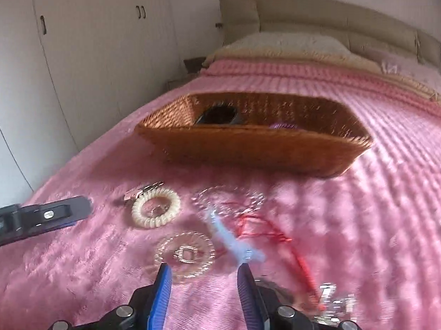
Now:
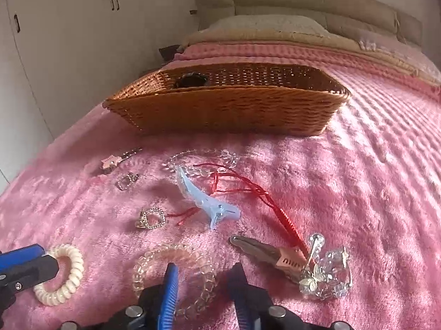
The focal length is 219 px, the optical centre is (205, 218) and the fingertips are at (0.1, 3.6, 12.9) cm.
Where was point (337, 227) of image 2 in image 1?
[347, 274]
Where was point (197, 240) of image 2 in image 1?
[224, 280]
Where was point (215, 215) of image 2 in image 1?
[242, 259]
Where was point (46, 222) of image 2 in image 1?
[74, 243]
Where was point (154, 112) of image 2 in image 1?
[184, 144]
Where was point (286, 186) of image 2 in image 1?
[306, 231]
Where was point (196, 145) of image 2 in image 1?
[225, 180]
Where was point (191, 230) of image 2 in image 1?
[219, 270]
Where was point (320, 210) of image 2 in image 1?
[334, 257]
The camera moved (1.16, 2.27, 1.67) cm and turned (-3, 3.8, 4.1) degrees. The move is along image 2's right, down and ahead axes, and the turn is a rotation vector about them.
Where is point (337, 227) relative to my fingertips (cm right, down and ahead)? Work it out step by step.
Same point in image 1: (347, 274)
Lens distortion: too large to triangulate
Depth by eye ≈ 13.6 cm
Right of the camera ≈ 9.4 cm
Down from the camera ≈ 0.6 cm
From the fingertips = (right, down, depth) - fingertips = (9.4, 0.6, 13.6) - (0.1, 3.6, 12.9) = (9.3, -3.0, 0.7) cm
Between the fingers? no
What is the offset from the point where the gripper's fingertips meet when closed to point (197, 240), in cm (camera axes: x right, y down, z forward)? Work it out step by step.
Same point in image 1: (224, 280)
Lens distortion: small
Corrected for the turn = (224, 280) rotated by (3, -3.8, -4.1) degrees = (213, 267)
Parallax in y = 267 - 240 = 27 px
Pixels from centre = 267 - 218 = 49 px
Depth = (focal length × move down - pixels from centre × move ahead) / parallax = (219 × 2.27 - 49 × 1.67) / 27 = (497.13 - 81.83) / 27 = 415.3 / 27 = 15.4 cm
Right of the camera = (x - centre x) × depth / focal length = (197 - 205) × 15.4 / 219 = -0.6 cm
Down from the camera = (y - centre y) × depth / focal length = (240 - 218) × 15.4 / 219 = 1.5 cm
From the fingertips = (right, down, depth) - fingertips = (-0.6, 1.5, 15.4) - (0.1, 3.6, 12.9) = (-0.7, -2.1, 2.5) cm
Between the fingers? no
